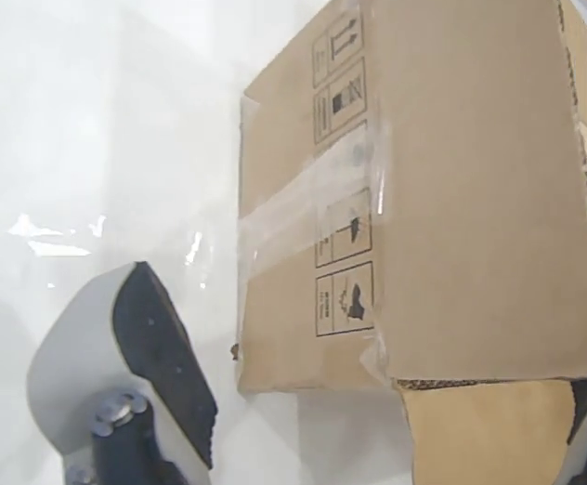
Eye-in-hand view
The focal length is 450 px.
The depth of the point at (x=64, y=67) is 32 centimetres.
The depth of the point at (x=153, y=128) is 34 centimetres.
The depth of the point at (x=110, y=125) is 32 centimetres.
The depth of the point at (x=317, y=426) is 34 centimetres.
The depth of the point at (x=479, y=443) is 20 centimetres.
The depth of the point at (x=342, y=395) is 36 centimetres.
